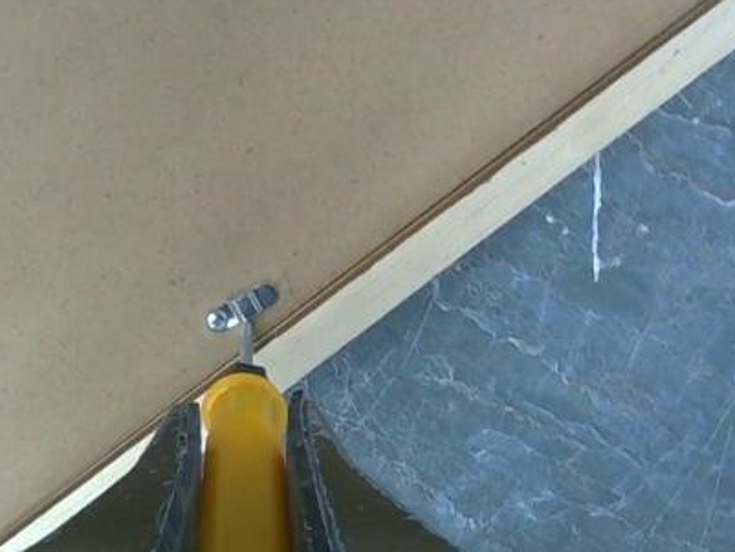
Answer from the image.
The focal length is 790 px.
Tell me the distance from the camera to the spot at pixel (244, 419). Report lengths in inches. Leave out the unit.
4.7
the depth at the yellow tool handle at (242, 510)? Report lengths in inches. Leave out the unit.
3.5
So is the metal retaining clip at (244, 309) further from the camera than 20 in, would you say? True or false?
False
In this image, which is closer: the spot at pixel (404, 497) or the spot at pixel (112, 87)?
spot at pixel (112, 87)
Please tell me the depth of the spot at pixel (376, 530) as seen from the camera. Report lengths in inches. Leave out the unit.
3.4
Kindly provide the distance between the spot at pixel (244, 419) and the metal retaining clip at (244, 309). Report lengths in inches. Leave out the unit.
4.9
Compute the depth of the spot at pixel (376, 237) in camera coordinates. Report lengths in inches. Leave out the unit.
10.0
